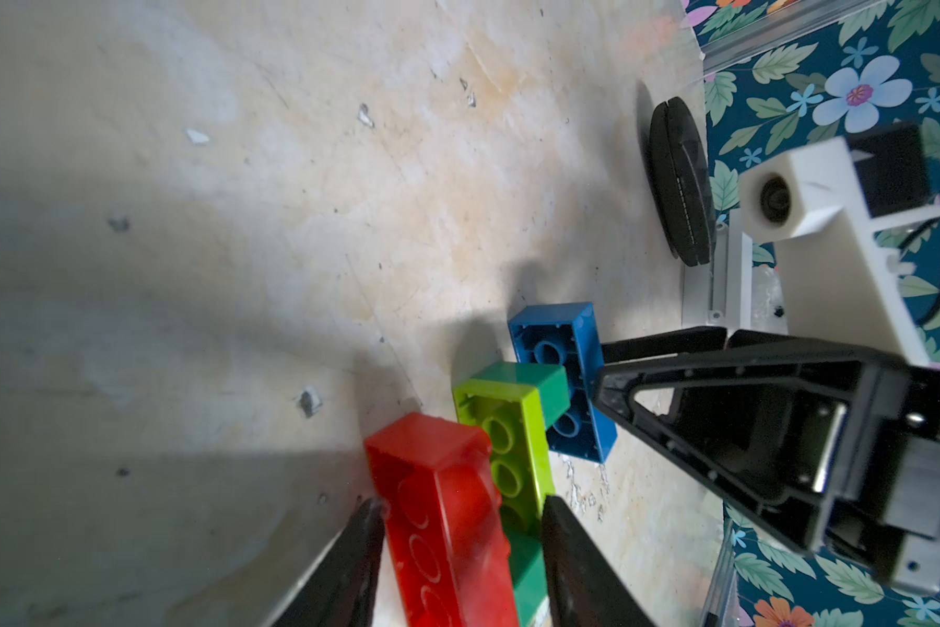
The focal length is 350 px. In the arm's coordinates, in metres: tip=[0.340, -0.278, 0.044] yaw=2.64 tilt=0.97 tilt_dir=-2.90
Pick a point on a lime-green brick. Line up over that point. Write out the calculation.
Lime-green brick: at (497, 403)
Where the gripper would land: (469, 513)
Offset right in the picture ~ 0.021 m
Offset up in the picture ~ 0.026 m
Picture right, in the arm's axes = (cos(yaw), sin(yaw)) = (cos(2.64), sin(2.64)) = (-0.877, 0.481)
Picture up, in the arm's axes = (-sin(yaw), cos(yaw)) = (-0.481, -0.877)
Move = offset right * picture right + offset up * picture up = 0.021 * (-0.877, 0.481) + 0.026 * (-0.481, -0.877) = (-0.031, -0.013) m
Goal = tip + move = (0.340, -0.278) + (-0.031, -0.013) = (0.309, -0.291) m
Distance to move = sqrt((-0.031)**2 + (-0.013)**2) = 0.034 m
Lined up already (within 0.02 m)? 0.034 >= 0.02, so no
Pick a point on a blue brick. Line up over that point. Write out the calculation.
Blue brick: at (553, 332)
Where the gripper would land: (469, 513)
Offset right in the picture ~ 0.059 m
Offset up in the picture ~ 0.051 m
Picture right, in the arm's axes = (cos(yaw), sin(yaw)) = (cos(2.64), sin(2.64)) = (-0.877, 0.481)
Picture up, in the arm's axes = (-sin(yaw), cos(yaw)) = (-0.481, -0.877)
Move = offset right * picture right + offset up * picture up = 0.059 * (-0.877, 0.481) + 0.051 * (-0.481, -0.877) = (-0.076, -0.016) m
Goal = tip + move = (0.340, -0.278) + (-0.076, -0.016) = (0.264, -0.294) m
Distance to move = sqrt((-0.076)**2 + (-0.016)**2) = 0.078 m
Lined up already (within 0.02 m)? 0.078 >= 0.02, so no
